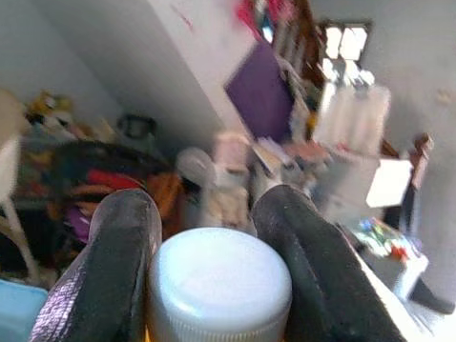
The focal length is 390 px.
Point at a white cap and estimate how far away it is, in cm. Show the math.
Position in the image: (218, 284)
Endpoints: (149, 306), (288, 306)
Apparent span = 288 - 149 = 139 px
Real span ~ 2.4 cm
Distance = focal length * real span / apparent span = 390 * 2.4 / 139 = 6.7 cm
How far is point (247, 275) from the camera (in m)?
0.071
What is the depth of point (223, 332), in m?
0.064
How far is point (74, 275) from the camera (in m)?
0.061
